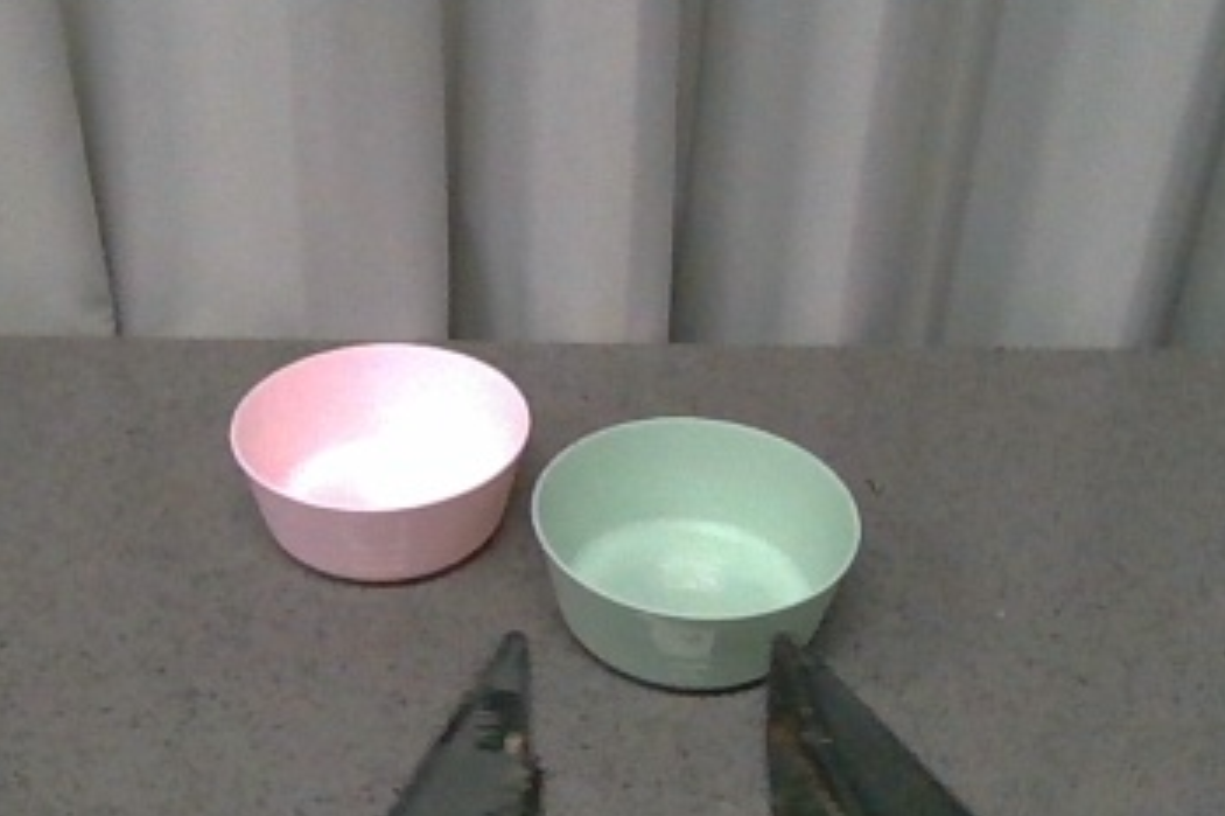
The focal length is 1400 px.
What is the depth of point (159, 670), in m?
0.506
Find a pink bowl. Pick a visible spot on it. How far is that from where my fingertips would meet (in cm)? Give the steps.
Where the fingertips would meet: at (612, 669), depth ≈ 10.0 cm
Pink bowl: at (379, 453), depth ≈ 61.7 cm
Ahead = object depth - fingertip depth = 61.7 - 10.0 = 51.7 cm
Right of the fingertips ≈ -6.2 cm
Down from the fingertips ≈ 2.0 cm
Straight-line distance = √(ahead² + right² + down²) = √(51.7² + (-6.2)² + 2.0²) = 52.1 cm
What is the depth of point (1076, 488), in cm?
60.7
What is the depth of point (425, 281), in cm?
71.4
